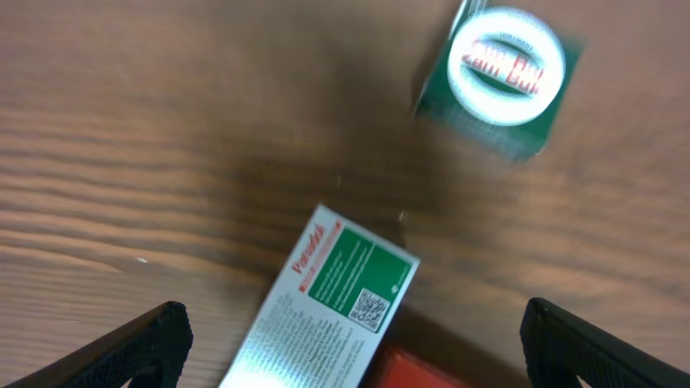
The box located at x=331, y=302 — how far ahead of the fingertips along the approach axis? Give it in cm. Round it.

It's 4 centimetres.

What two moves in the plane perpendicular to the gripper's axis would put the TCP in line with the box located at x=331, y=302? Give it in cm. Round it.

It's 1 centimetre left and 3 centimetres down.

